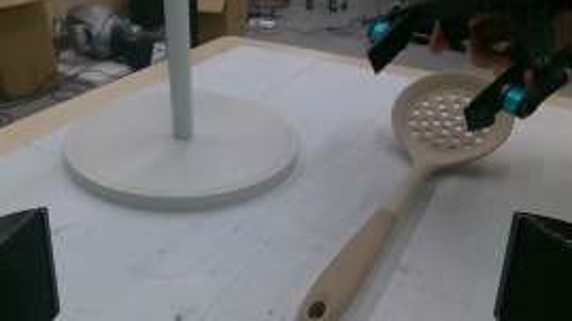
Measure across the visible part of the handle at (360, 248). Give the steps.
Actual span ≈ 2.1 cm
Opposite edges: (349, 241), (377, 260)
Span in the image = sqrt((377 - 349)^2 + (260 - 241)^2) = 34 px
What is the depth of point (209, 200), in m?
0.348
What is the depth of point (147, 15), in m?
2.811
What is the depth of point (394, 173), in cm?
40.5
